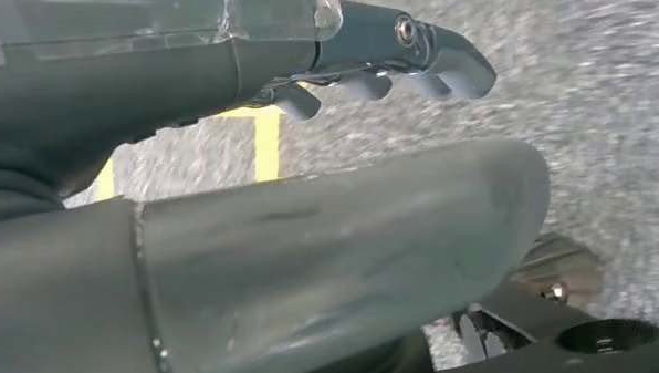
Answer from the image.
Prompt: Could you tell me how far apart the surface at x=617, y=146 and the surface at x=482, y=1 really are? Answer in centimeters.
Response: Approximately 21.4 centimeters.

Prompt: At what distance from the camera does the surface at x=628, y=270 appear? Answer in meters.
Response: It's 0.458 meters away.

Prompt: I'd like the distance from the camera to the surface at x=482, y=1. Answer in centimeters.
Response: The depth is 51.3 centimeters.

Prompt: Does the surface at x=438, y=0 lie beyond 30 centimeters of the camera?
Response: yes

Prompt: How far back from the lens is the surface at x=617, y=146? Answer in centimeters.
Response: Estimated at 45.6 centimeters.

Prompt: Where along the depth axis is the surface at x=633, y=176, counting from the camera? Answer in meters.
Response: It's about 0.451 meters away.

